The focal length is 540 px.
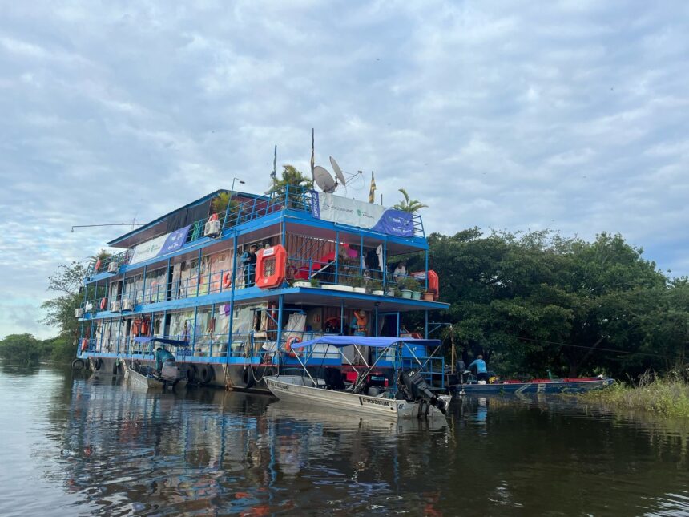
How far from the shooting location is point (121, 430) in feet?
38.4

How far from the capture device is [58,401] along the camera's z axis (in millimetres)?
17812

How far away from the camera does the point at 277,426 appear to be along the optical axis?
12.8m

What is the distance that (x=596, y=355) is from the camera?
31938 mm

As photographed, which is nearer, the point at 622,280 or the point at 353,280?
the point at 353,280

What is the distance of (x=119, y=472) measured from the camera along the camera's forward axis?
797 cm

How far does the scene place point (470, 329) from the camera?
2797cm

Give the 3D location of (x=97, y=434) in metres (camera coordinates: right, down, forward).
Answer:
(-5.11, 3.63, 11.24)

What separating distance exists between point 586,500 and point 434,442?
14.2 feet

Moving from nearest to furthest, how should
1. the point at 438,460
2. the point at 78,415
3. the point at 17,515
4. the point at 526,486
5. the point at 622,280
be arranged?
the point at 17,515 → the point at 526,486 → the point at 438,460 → the point at 78,415 → the point at 622,280

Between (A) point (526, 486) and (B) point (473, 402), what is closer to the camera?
(A) point (526, 486)

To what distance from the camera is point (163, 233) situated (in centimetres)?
3397

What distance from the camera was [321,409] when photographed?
1634cm

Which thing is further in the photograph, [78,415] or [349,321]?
[349,321]

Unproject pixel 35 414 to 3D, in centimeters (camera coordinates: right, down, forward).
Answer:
(-810, 410, 1426)

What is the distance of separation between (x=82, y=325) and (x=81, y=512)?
130 feet

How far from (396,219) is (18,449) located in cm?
1700

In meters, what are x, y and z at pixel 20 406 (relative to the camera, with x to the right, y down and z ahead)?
(-9.56, 4.37, 16.03)

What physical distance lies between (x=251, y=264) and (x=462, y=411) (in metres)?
10.6

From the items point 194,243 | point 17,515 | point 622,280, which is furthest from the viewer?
point 622,280

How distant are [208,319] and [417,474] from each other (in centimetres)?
1982

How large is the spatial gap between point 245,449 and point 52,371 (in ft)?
120

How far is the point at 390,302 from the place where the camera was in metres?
22.0
